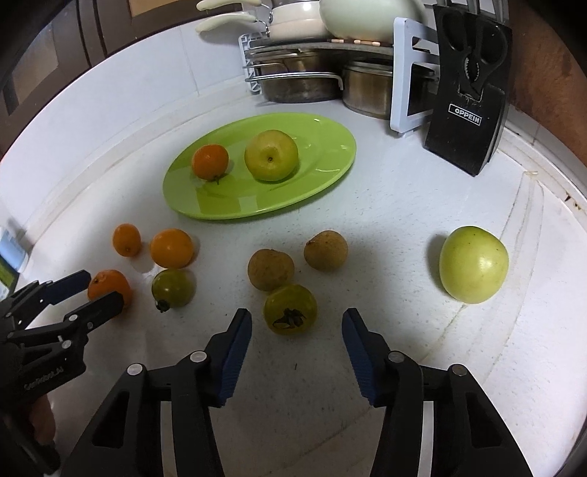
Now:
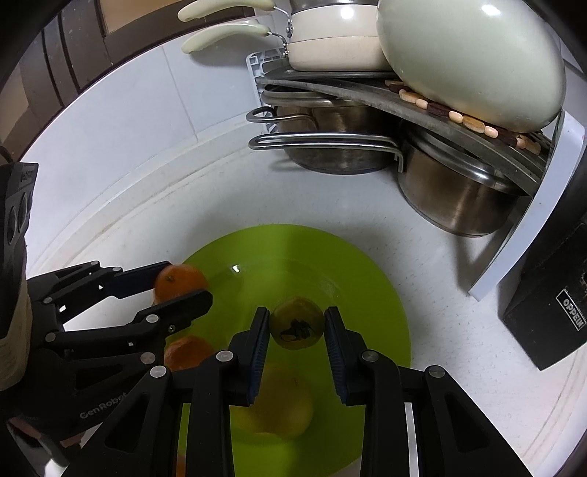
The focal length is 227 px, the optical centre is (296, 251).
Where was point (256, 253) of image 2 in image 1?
[252, 128]
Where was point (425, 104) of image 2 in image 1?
[342, 40]
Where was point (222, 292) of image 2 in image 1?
[230, 148]
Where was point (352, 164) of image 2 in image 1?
[311, 94]
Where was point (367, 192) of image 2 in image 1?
[323, 107]
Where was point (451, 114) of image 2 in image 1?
[355, 41]
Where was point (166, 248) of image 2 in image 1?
[180, 149]
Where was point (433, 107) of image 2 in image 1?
[347, 40]
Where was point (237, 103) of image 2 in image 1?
[230, 69]
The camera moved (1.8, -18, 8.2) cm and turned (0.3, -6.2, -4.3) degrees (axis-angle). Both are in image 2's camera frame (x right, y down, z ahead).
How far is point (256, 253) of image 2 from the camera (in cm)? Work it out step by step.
Same point in image 1: (252, 128)
Lens distortion: too large to triangulate
Depth by eye ≈ 20.9 cm
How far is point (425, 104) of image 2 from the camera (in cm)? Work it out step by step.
Same point in image 1: (342, 40)
Lens distortion: too large to triangulate
Depth by eye ≈ 11.0 cm
